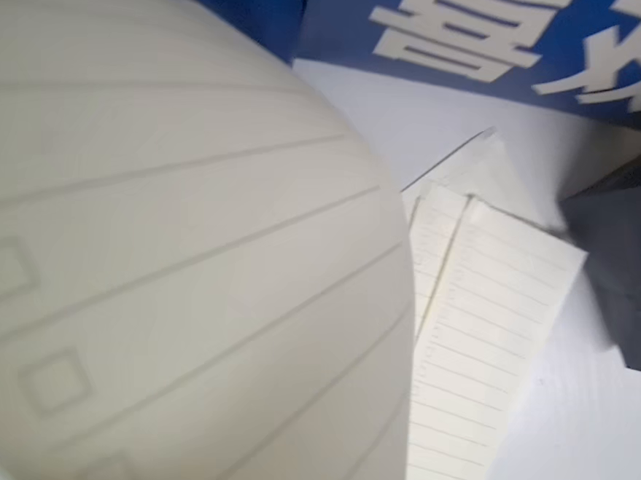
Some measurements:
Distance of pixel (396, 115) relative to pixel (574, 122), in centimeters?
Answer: 10.5
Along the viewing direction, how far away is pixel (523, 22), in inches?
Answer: 6.9
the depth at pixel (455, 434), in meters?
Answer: 0.248
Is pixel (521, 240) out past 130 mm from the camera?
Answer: Yes
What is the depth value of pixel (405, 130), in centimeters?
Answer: 23.7
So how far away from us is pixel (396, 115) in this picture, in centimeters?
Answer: 23.6
